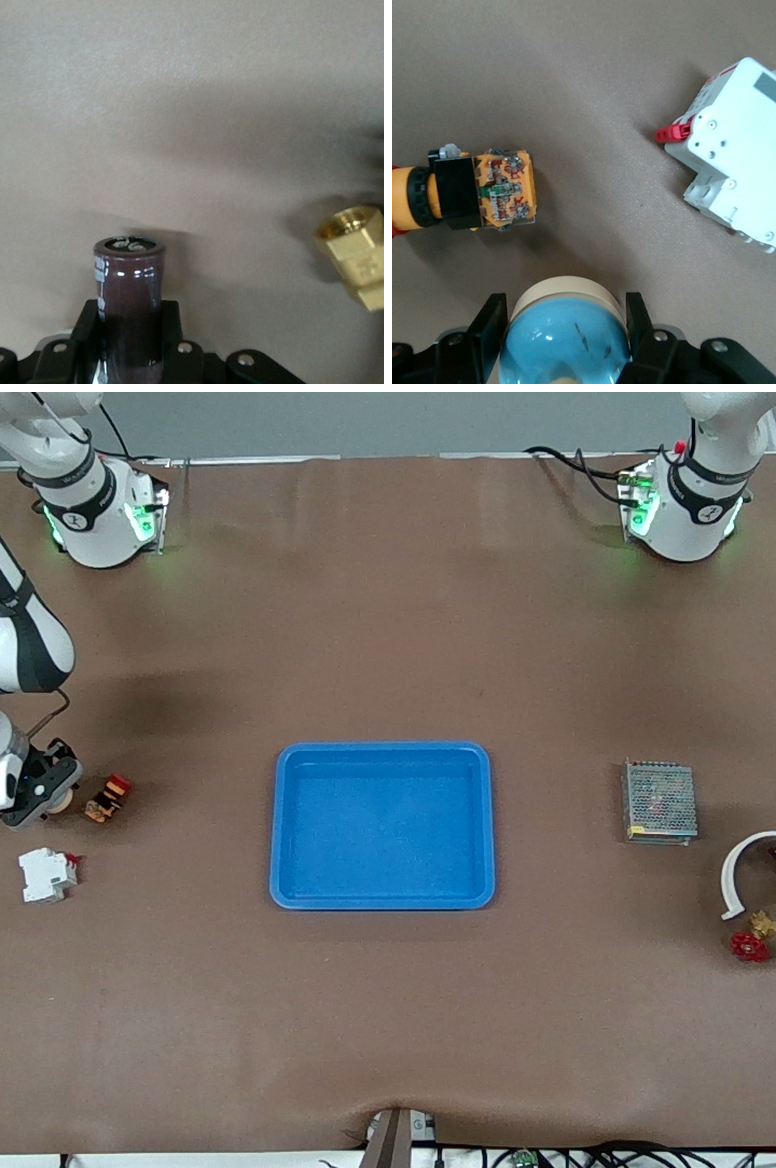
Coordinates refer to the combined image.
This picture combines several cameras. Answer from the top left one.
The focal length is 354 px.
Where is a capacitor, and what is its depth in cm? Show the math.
Position in the image: (129, 309)
Edge pixels: (99, 318), (160, 318)
Apparent size = 160 - 99 = 61 px
Physical size ~ 2.5 cm
Depth = focal length * physical size / apparent size = 354 * 2.5 / 61 = 14.5 cm
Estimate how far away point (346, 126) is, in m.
0.142
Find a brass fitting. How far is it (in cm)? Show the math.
Position in the image: (373, 259)
Edge pixels: (378, 207), (378, 309)
Apparent size = 309 - 207 = 102 px
Physical size ~ 3.9 cm
Depth = focal length * physical size / apparent size = 354 * 3.9 / 102 = 13.5 cm
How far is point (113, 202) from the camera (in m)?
0.170
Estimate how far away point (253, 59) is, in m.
0.142
